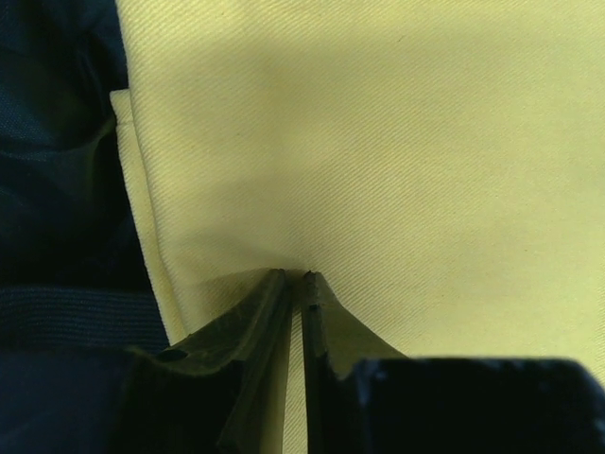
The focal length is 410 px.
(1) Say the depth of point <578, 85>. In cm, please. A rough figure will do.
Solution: 15
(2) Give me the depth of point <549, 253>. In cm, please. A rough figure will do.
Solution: 16
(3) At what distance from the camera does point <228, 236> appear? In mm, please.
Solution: 136
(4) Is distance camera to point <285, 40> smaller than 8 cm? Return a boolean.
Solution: false
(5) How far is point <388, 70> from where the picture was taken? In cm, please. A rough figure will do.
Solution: 14
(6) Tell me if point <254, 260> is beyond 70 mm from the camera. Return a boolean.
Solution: true
